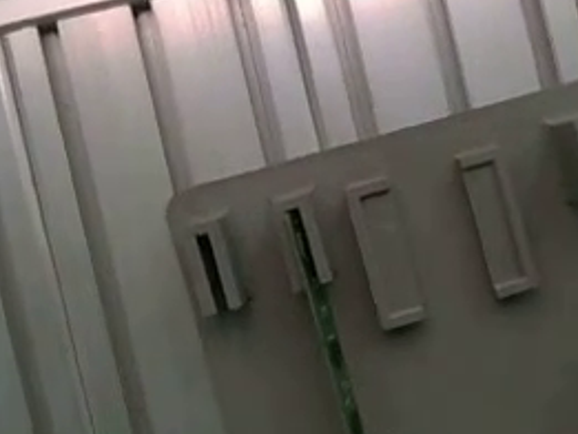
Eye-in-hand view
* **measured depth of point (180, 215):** 36.2 centimeters
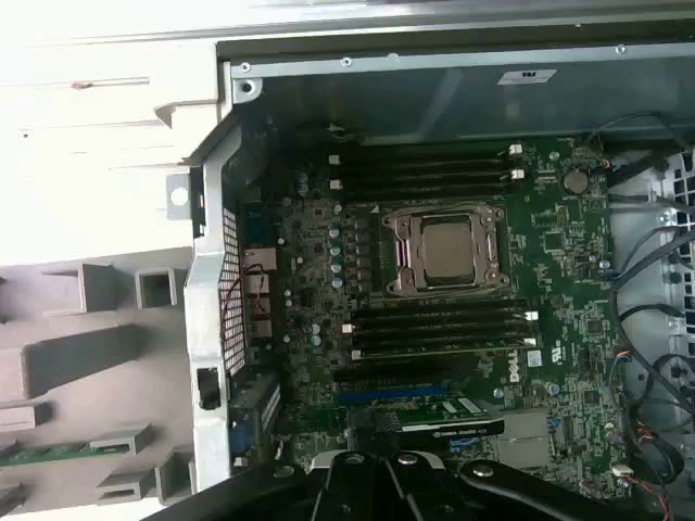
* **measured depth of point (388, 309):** 35.4 centimeters
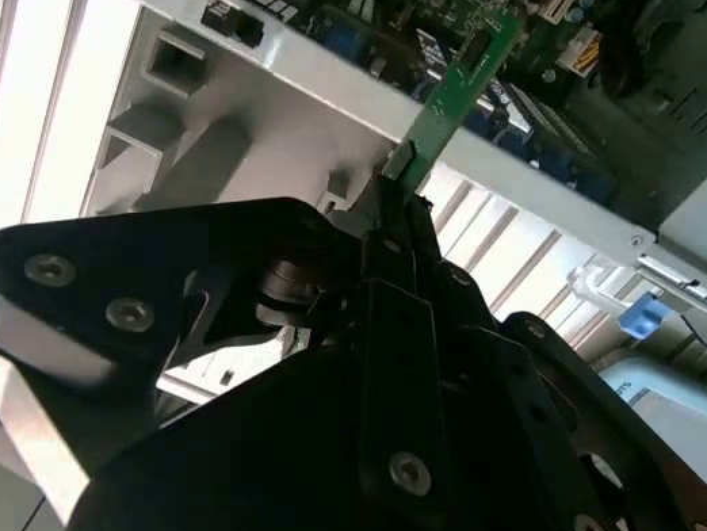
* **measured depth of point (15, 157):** 38.7 centimeters
